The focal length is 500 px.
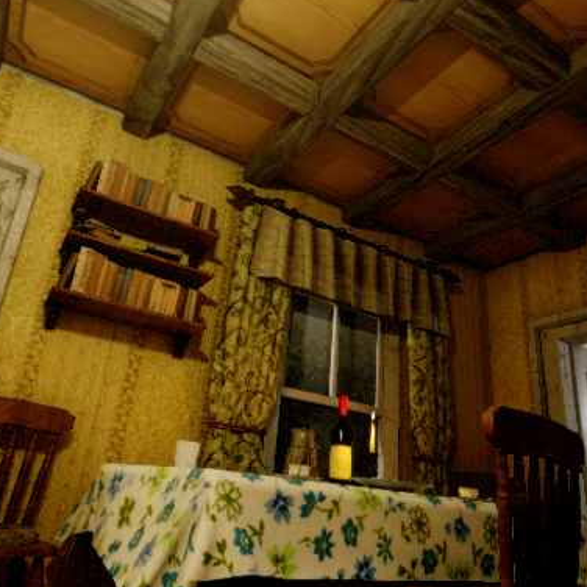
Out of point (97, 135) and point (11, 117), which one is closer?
point (11, 117)

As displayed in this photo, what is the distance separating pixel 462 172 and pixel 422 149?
0.36 metres

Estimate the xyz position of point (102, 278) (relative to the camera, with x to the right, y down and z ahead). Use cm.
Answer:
(-96, -7, 247)

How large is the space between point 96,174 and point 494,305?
11.2 ft

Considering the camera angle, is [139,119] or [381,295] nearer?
[139,119]

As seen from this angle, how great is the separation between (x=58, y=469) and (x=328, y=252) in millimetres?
2033

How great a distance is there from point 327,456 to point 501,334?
199cm

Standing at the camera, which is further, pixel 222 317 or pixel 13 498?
pixel 222 317

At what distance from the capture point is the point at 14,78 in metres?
2.76

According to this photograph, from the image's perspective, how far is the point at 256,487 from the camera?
1.34 metres

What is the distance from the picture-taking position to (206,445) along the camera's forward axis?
8.66 ft

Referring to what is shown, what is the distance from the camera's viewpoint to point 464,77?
2638 millimetres

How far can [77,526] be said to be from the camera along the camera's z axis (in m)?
1.80

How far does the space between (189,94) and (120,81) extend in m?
0.39

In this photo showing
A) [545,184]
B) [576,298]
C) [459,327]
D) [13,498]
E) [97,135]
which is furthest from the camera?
[459,327]

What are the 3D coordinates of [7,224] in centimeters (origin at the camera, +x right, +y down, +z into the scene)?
(-147, -35, 252)

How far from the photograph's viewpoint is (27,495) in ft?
7.33

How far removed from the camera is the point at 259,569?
1.21 metres

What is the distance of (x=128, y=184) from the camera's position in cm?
269

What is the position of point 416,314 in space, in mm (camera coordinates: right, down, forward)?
(890, 160, 3686)

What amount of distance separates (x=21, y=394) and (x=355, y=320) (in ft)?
7.32

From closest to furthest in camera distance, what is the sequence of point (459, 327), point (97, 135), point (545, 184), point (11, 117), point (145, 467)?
point (145, 467)
point (11, 117)
point (97, 135)
point (545, 184)
point (459, 327)

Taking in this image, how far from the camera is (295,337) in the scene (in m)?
3.36
